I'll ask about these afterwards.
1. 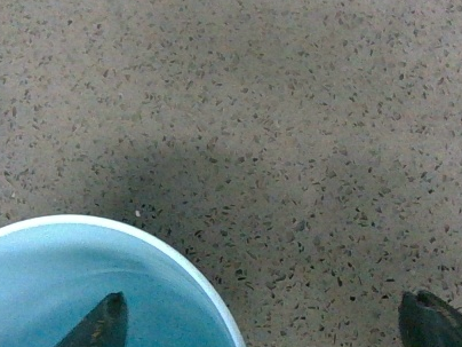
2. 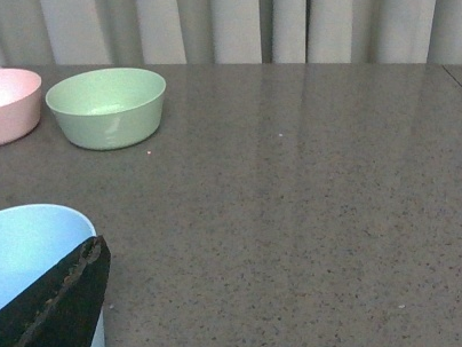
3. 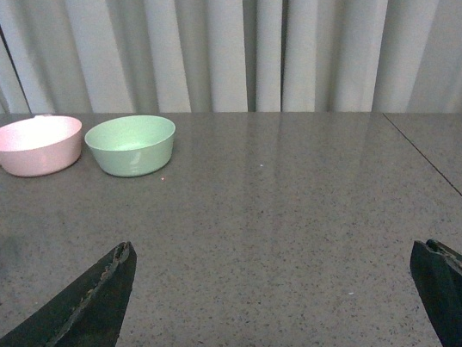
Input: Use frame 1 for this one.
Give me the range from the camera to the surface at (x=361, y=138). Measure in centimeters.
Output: 18.9
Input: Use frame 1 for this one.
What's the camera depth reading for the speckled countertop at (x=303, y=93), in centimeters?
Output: 19.7
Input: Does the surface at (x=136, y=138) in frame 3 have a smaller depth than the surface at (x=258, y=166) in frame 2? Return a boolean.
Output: False
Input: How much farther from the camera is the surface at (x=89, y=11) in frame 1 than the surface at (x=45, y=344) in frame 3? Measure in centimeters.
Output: 15.8
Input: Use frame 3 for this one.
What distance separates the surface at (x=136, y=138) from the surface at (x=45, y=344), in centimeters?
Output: 47.8
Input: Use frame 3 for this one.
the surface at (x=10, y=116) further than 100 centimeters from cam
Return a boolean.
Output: False
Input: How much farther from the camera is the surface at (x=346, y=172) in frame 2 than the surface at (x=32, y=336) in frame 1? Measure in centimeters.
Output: 27.5
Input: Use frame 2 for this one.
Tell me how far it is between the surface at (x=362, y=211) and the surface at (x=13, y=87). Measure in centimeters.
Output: 40.1
